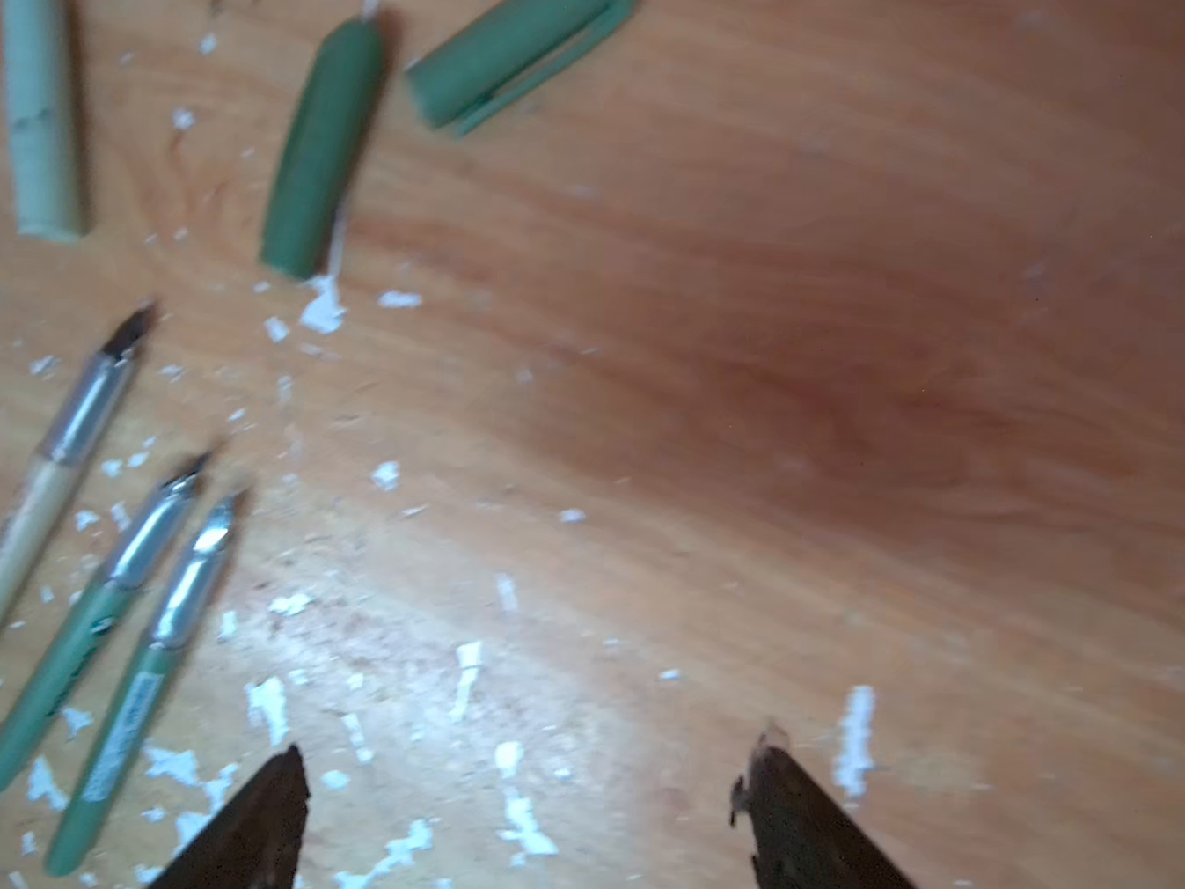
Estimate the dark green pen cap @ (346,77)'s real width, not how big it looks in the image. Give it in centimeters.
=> 1.7 cm
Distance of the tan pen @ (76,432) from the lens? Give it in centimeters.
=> 16.0 cm
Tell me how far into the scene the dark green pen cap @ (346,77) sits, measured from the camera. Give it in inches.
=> 5.5 in
